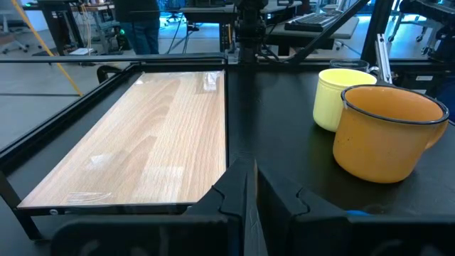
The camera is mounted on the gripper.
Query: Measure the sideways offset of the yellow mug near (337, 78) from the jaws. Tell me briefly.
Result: 174 millimeters to the right, more or less.
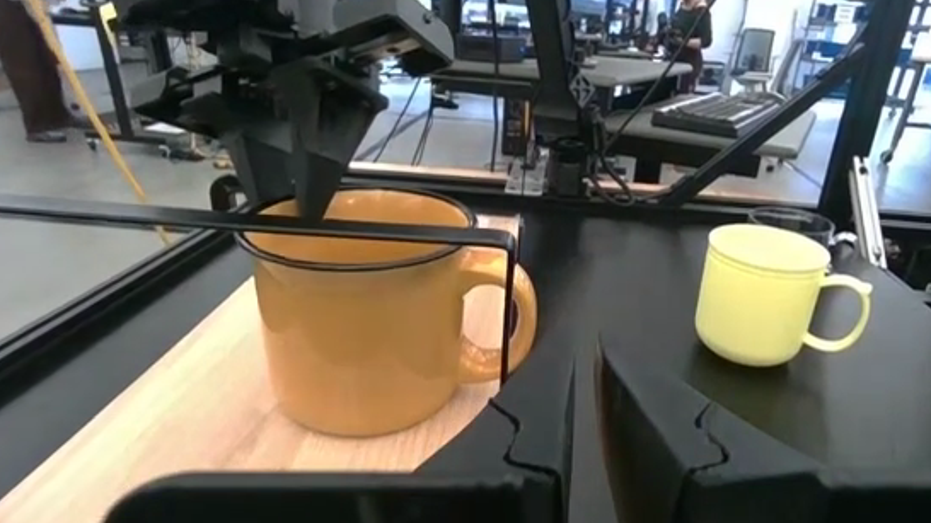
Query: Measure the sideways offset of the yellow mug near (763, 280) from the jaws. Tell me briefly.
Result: 148 millimeters to the right, more or less.
